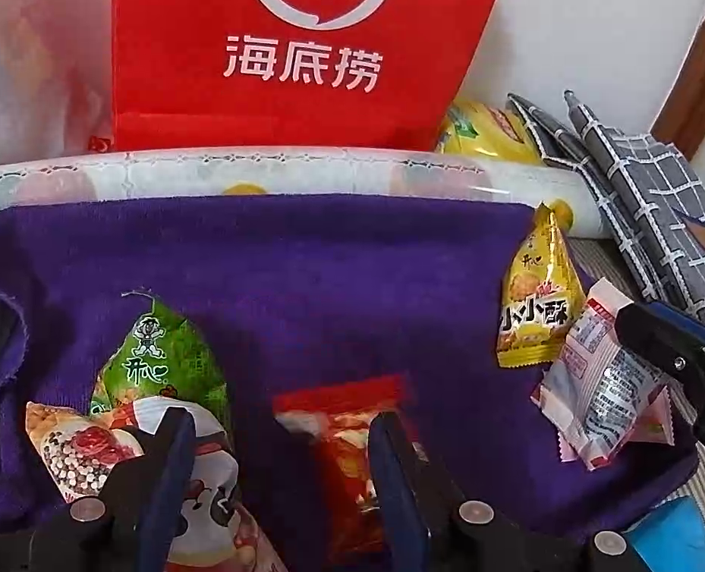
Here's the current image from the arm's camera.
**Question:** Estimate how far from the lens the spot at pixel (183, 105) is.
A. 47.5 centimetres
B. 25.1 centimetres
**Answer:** B

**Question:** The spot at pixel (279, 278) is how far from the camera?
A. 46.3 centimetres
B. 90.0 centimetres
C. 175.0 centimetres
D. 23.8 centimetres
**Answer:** D

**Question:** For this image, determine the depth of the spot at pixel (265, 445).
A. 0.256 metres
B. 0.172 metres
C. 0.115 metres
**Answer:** B

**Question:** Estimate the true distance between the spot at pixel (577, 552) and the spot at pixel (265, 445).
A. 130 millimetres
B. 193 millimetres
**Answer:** A

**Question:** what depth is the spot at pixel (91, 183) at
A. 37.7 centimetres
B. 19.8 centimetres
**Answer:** B

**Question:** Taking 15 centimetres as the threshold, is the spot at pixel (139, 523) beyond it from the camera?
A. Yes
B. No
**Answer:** B

